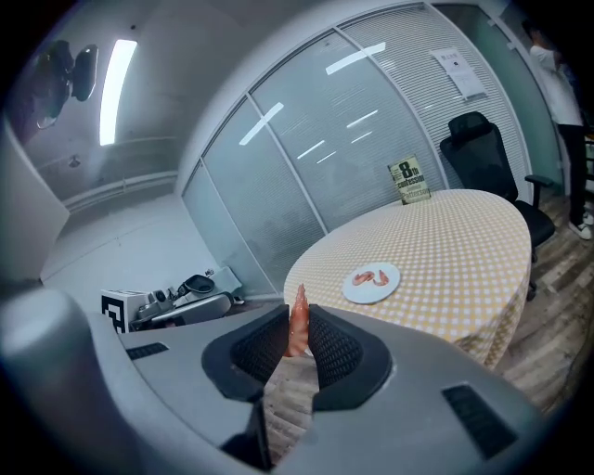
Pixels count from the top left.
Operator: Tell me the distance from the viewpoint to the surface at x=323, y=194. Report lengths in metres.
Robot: 1.18m.
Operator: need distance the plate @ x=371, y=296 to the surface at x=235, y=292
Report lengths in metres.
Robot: 2.73m
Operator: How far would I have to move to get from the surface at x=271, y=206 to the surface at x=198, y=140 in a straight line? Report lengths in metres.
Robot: Roughly 1.56m.
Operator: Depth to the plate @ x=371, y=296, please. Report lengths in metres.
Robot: 0.29m.
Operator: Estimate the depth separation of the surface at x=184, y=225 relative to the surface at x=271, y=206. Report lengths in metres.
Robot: That's about 0.71m.
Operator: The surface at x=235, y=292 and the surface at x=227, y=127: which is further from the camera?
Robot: The surface at x=235, y=292, by depth.
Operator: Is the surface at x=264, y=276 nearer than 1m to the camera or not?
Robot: No
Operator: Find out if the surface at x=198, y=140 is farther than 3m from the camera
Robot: No
